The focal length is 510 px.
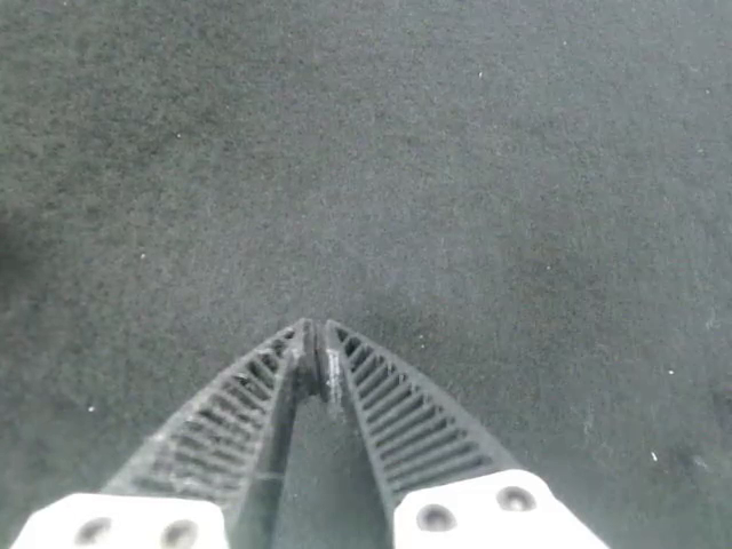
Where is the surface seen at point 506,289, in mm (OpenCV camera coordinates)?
(46, 5, 185)

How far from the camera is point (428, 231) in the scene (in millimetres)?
187

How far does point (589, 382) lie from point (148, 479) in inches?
5.75

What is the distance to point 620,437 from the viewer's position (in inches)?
6.89

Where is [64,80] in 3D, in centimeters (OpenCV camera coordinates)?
(-10.7, -6.6, 17.6)

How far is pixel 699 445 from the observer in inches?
7.07

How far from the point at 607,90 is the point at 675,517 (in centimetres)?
17.1

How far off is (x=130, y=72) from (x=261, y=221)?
0.074 metres

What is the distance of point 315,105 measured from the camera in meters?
0.194

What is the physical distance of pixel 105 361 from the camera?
0.456ft

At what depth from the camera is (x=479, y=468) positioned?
88mm

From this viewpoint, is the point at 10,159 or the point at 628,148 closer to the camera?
the point at 10,159

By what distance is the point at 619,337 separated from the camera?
0.188 m

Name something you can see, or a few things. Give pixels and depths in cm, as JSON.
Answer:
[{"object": "black worktop", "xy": [514, 172], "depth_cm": 20.3}]

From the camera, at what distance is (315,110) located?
0.634 ft

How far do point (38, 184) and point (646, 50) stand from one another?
255mm

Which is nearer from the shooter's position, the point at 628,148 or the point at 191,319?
the point at 191,319
